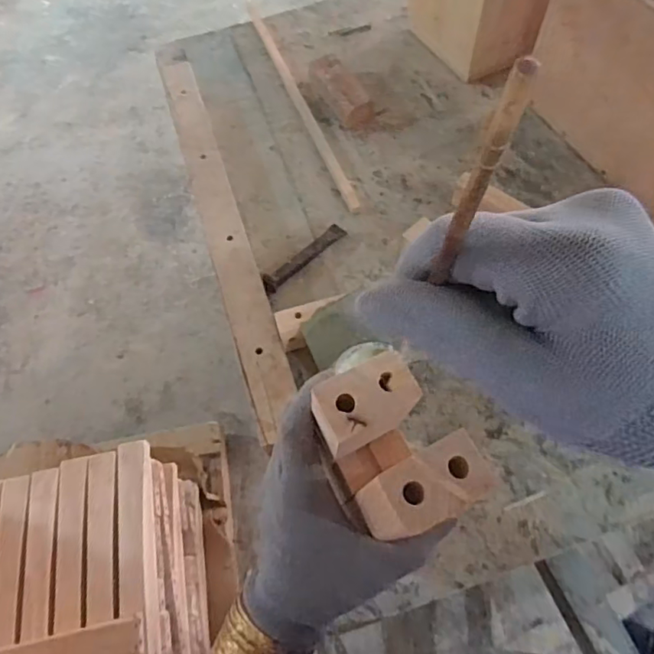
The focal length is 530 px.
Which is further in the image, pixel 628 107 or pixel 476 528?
pixel 628 107

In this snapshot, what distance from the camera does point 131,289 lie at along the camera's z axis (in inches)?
65.17

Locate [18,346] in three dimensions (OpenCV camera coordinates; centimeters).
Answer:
(-95.6, 5.6, 160.2)

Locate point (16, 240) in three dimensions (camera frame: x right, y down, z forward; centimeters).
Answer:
(-110.2, -30.7, 179.0)

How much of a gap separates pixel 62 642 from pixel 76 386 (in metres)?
0.922

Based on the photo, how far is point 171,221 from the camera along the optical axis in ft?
5.809

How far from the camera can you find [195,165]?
783 millimetres

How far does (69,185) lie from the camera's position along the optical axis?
190.7cm

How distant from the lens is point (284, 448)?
1.023 ft

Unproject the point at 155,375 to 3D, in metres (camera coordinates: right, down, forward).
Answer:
(-0.500, 0.134, 1.538)

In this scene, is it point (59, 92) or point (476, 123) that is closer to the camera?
point (476, 123)

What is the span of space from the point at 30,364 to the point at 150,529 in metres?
0.931

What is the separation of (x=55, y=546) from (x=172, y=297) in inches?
34.18

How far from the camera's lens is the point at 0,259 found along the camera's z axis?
174.5 cm

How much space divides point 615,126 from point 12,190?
1983 millimetres

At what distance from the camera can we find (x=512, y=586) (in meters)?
1.299

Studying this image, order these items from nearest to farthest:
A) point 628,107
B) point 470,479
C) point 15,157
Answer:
point 470,479 < point 628,107 < point 15,157

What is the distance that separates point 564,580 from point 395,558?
15.45 inches

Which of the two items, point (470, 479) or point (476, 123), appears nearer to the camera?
point (470, 479)

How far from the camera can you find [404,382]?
267 millimetres

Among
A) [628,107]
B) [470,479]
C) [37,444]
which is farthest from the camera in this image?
[37,444]

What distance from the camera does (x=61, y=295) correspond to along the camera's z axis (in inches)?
65.39

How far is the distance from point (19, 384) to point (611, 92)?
5.331 ft
